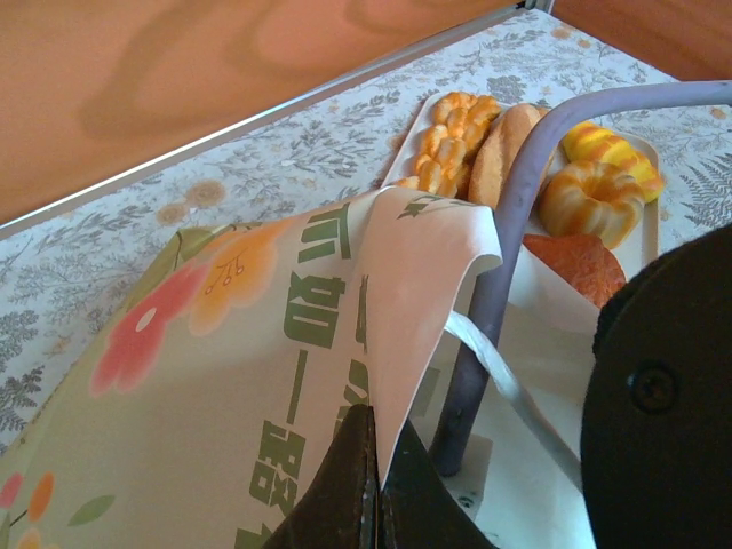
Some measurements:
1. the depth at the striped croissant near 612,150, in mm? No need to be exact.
450 millimetres
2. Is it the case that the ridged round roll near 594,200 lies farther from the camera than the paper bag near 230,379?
Yes
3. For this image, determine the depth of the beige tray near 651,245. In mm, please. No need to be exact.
426 millimetres
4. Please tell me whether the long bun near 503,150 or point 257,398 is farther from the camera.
The long bun near 503,150
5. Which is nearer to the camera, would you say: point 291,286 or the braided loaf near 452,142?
Point 291,286
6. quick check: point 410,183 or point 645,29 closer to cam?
Point 410,183
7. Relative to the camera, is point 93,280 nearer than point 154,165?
Yes
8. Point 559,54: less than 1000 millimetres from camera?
Yes
